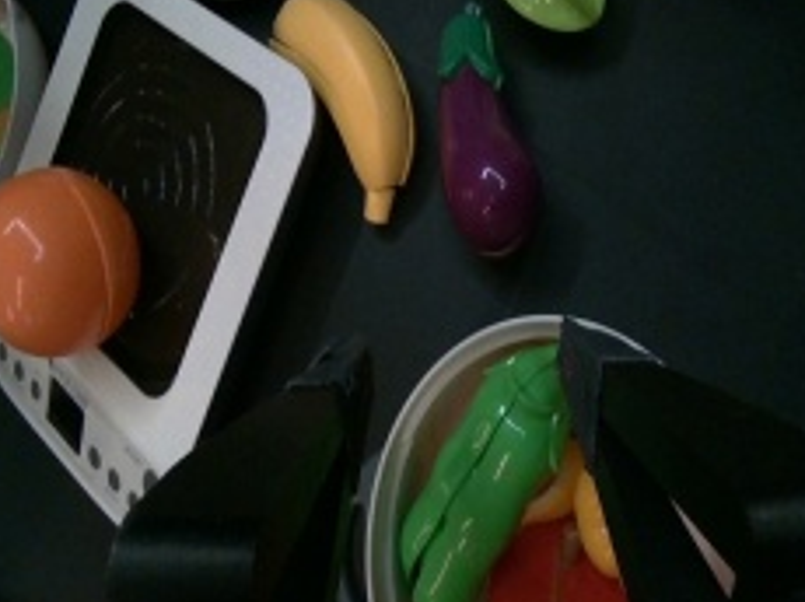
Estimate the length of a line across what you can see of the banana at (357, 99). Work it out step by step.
Physical span ≈ 3.4 cm
Opposite edges: (329, 115), (400, 77)
Span in the image = sqrt((400 - 329)^2 + (115 - 77)^2) = 81 px
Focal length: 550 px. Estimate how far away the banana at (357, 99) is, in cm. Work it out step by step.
Distance = focal length * physical span / span in the image = 550 * 3.4 / 81 = 23.1 cm
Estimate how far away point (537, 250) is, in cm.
23.0
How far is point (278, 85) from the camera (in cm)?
24.0
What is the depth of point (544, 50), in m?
0.236
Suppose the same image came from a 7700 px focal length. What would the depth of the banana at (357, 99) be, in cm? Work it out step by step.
Distance = focal length * physical span / span in the image = 7700 * 3.4 / 81 = 323.2 cm
